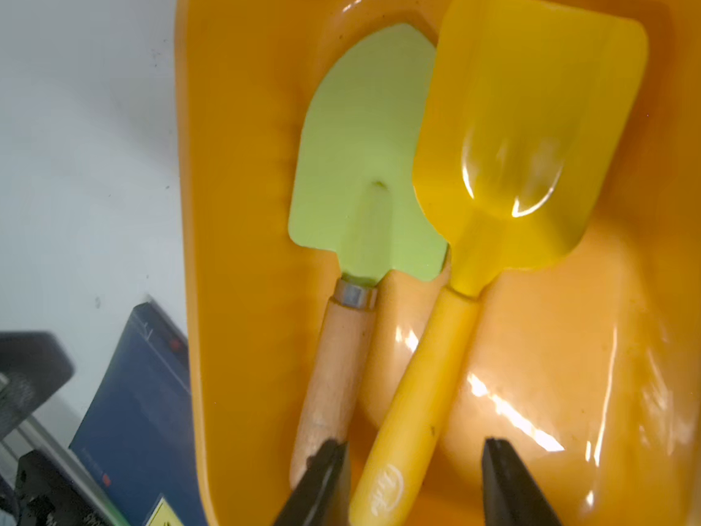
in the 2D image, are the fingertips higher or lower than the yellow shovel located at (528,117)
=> lower
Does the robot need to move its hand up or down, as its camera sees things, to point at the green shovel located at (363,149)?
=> up
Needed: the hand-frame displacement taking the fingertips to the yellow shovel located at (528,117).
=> right: 0.041 m; up: 0.058 m; forward: 0.075 m
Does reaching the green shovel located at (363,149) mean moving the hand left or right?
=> left
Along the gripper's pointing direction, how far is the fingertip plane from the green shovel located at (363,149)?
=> 0.108 m
